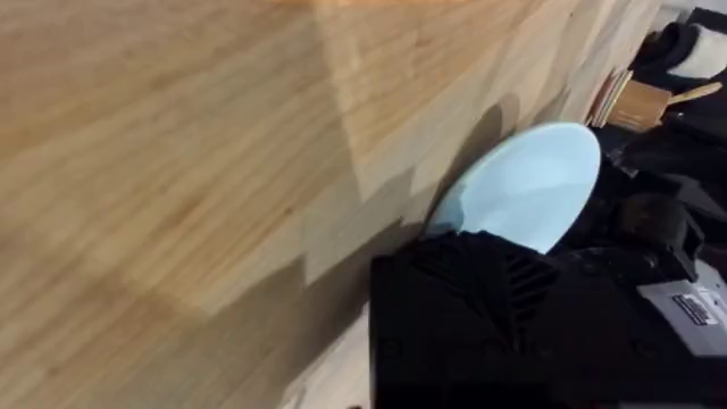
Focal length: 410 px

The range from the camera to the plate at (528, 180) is 20.2 cm.
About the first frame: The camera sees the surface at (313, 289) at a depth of 12.8 cm.
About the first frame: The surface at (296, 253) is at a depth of 11.0 cm.
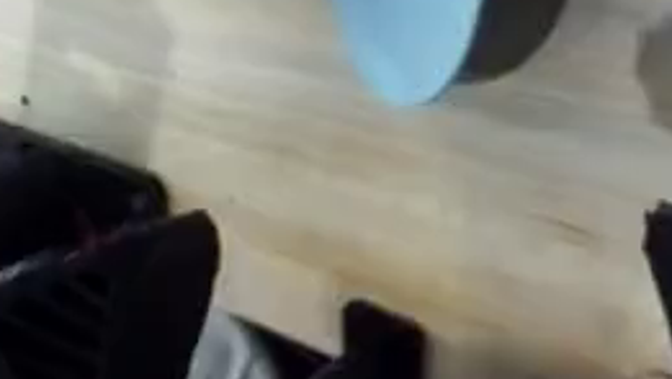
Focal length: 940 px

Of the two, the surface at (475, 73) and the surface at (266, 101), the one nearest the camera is the surface at (475, 73).
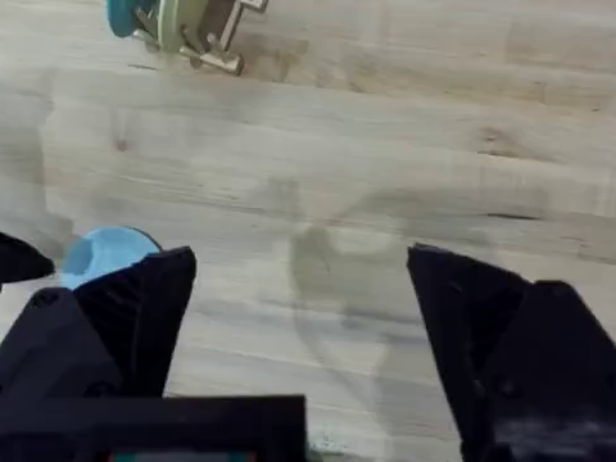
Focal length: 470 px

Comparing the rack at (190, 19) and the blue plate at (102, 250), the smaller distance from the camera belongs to the rack.
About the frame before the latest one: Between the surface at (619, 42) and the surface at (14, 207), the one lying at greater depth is the surface at (14, 207).
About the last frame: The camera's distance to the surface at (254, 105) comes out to 48.1 cm.
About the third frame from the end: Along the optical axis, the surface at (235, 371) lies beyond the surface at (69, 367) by 4.4 cm.
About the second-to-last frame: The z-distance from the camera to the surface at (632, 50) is 32.8 cm.
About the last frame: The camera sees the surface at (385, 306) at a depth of 47.9 cm.
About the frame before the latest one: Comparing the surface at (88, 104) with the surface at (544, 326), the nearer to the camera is the surface at (544, 326).
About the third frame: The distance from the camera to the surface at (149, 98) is 48.6 cm.
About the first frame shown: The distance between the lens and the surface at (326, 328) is 15.2 cm.
